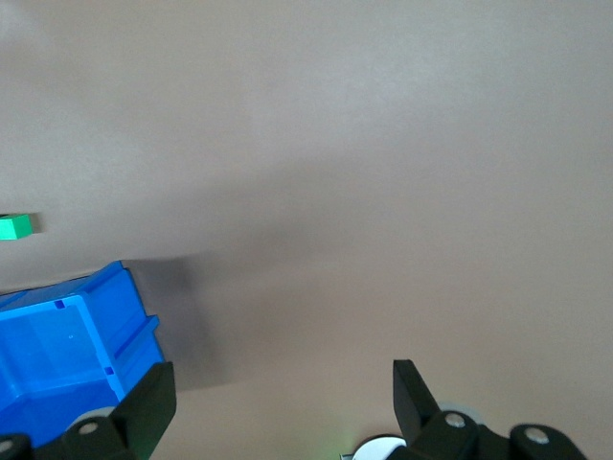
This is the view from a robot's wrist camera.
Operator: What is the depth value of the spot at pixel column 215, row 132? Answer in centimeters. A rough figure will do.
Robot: 59 centimetres
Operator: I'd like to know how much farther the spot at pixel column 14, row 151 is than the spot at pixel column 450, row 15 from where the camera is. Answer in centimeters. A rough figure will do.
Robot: 9 centimetres
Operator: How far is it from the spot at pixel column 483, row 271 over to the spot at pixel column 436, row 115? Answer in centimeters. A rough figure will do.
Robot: 27 centimetres
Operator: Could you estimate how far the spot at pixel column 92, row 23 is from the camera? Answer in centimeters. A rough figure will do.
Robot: 55 centimetres
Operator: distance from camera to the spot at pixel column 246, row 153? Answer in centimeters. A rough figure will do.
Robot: 59 centimetres
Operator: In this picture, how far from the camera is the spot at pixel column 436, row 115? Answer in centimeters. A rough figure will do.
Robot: 56 centimetres
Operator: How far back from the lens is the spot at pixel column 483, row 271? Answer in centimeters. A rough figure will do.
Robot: 63 centimetres
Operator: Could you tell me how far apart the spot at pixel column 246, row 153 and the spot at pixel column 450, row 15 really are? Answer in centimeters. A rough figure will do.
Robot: 36 centimetres
